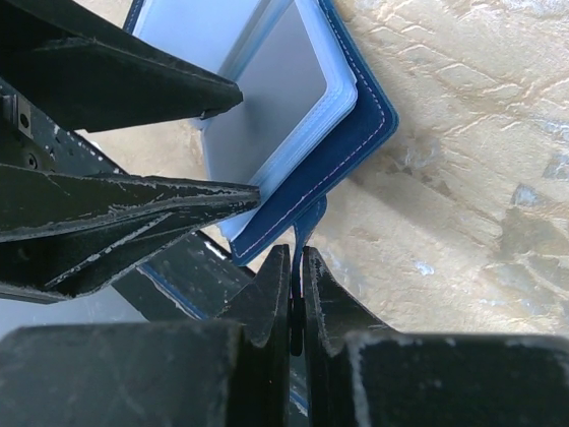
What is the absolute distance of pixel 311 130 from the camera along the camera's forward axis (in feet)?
0.45

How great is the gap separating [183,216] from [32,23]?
0.07 meters

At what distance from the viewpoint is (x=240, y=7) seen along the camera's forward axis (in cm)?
17.7

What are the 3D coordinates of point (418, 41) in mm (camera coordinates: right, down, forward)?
(51, -65, 147)

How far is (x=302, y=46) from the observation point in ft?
0.48

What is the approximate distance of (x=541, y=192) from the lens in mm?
142

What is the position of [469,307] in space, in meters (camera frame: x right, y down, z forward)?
(0.082, 0.042, 0.174)

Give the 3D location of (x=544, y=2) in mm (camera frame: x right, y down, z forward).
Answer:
(83, -68, 122)

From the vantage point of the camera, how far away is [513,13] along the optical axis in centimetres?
12.7

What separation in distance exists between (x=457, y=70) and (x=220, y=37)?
0.356 feet

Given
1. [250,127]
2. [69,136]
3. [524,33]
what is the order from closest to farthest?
[524,33], [250,127], [69,136]

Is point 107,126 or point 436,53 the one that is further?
point 107,126

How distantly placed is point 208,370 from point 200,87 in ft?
0.47

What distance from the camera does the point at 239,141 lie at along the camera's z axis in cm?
17.9

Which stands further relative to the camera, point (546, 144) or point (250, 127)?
point (250, 127)

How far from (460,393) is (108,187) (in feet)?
0.35

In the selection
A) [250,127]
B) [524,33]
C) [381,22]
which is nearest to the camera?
[524,33]

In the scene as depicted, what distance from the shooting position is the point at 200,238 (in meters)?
0.26

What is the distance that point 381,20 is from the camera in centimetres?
15.2

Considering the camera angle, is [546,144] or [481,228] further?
[481,228]

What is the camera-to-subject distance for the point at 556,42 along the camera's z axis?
0.406 feet

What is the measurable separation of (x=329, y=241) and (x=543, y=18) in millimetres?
128

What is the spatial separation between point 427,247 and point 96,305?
31.6cm
